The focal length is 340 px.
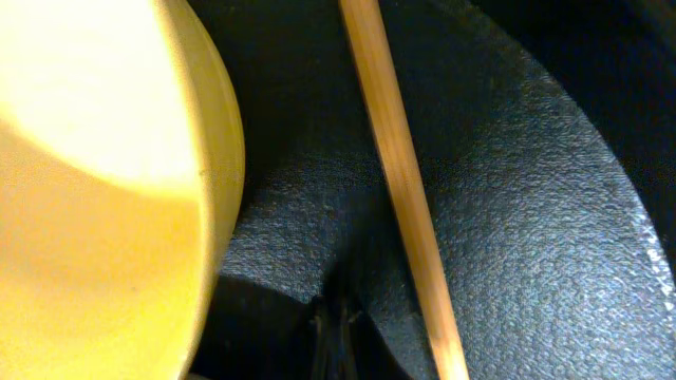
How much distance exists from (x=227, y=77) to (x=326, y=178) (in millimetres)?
36

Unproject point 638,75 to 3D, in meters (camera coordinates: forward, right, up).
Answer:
(0.078, 0.069, 0.027)

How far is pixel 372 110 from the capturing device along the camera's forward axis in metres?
0.085

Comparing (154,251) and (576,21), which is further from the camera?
(154,251)

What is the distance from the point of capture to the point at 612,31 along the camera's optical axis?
0.077 meters

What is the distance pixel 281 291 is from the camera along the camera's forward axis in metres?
0.100

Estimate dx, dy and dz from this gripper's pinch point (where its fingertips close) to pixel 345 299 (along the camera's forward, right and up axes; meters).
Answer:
(0.002, 0.003, 0.003)

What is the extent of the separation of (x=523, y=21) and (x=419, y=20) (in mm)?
24

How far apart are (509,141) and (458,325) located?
2.06 inches

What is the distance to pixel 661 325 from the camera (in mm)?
90

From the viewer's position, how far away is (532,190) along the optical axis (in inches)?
3.39

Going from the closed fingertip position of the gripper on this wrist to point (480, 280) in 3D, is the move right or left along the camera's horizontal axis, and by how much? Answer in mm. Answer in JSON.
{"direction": "right", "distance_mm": 40}

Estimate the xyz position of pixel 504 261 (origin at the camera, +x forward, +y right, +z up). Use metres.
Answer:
(0.091, 0.044, -0.019)

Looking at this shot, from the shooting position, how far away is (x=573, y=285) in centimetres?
9.1

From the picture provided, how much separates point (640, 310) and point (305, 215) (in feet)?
0.304

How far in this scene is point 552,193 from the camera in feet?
0.282

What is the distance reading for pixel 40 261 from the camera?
0.342 ft

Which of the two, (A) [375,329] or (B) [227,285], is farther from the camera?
(B) [227,285]

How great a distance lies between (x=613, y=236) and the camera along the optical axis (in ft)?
0.284

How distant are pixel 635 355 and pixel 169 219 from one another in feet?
0.444

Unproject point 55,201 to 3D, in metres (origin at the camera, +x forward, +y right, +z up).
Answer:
(0.101, -0.085, -0.003)

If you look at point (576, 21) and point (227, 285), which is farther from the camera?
point (227, 285)

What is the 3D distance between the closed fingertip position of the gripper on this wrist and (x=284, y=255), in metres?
0.021

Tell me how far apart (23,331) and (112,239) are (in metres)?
0.035

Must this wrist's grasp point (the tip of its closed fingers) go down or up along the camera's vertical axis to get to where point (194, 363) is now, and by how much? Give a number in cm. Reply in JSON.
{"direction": "down", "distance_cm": 2.1}
